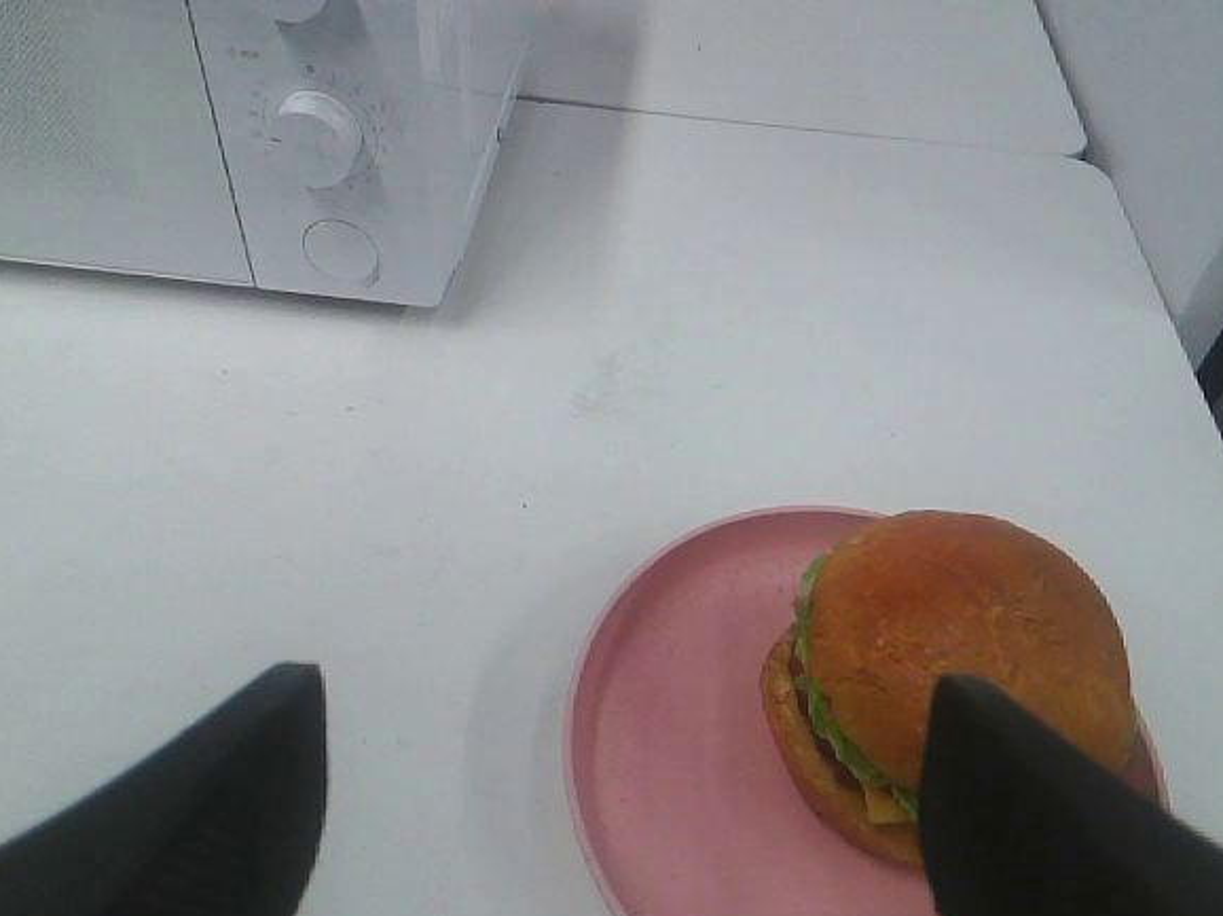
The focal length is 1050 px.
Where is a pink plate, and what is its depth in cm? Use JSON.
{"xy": [682, 743], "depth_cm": 38.1}
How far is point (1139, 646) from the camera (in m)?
0.432
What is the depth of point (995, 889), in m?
0.104
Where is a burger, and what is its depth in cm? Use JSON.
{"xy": [955, 635], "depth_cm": 31.3}
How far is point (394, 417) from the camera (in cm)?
49.4
